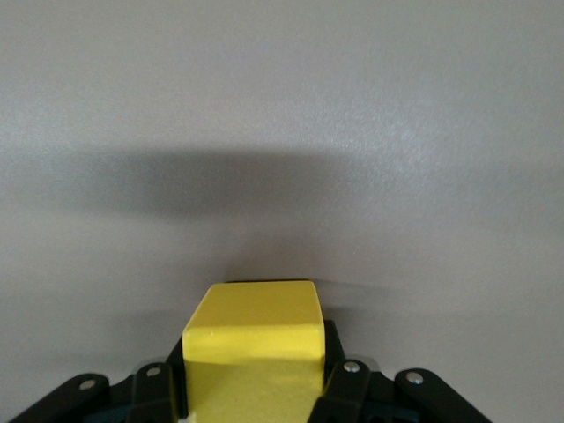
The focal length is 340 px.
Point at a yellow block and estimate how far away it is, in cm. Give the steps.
Location: (253, 337)
Edge pixels: (183, 354), (324, 351)
Size in pixels = √((324 − 183)² + (354 − 351)²) = 141 px
Real size ≈ 4.9 cm
Distance = focal length × real size ÷ size in pixels = 340 × 4.9 ÷ 141 = 11.8 cm
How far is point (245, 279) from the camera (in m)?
0.17
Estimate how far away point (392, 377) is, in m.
0.17
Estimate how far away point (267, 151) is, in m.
0.16
